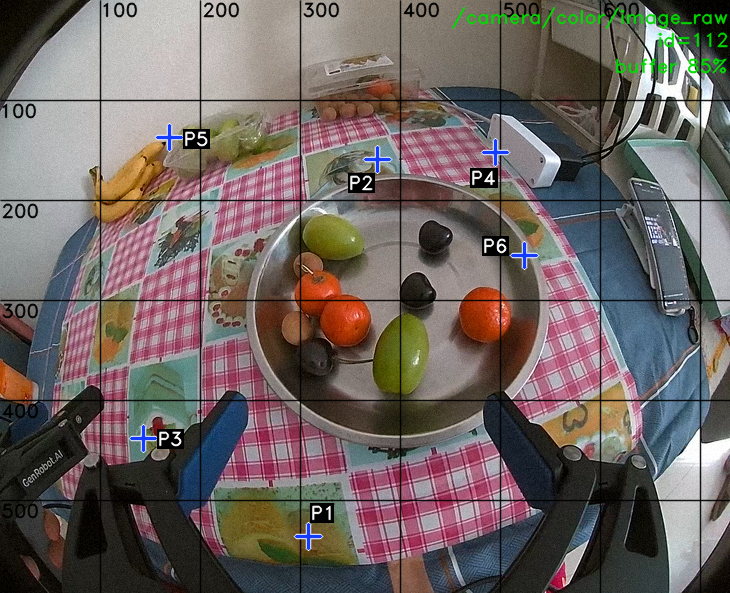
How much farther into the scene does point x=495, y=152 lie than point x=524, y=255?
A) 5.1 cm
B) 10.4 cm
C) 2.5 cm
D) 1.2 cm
B
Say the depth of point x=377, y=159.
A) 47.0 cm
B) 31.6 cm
B
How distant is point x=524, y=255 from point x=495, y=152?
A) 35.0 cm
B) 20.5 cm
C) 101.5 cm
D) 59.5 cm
B
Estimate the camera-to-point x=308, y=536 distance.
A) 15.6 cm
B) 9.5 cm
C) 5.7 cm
A
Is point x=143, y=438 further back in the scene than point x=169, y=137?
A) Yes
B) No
B
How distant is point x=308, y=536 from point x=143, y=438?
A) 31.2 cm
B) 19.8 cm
B
